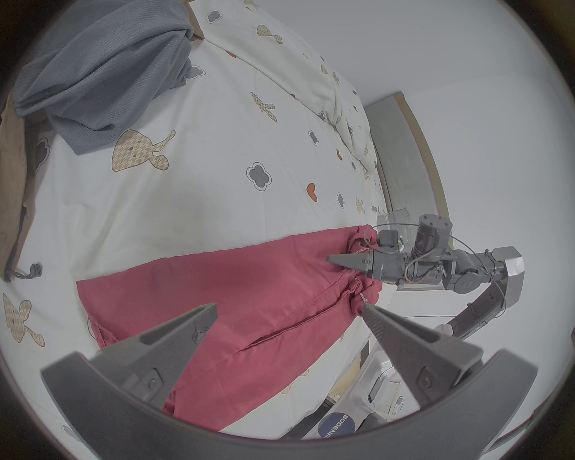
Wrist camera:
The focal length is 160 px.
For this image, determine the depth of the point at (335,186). About 42.5 centimetres.
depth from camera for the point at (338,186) About 44.3 centimetres.
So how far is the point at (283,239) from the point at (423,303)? About 102.1 centimetres.
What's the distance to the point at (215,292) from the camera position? About 15.1 centimetres.
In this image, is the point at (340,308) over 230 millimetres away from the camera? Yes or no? Yes.
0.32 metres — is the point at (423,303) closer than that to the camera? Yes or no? No.
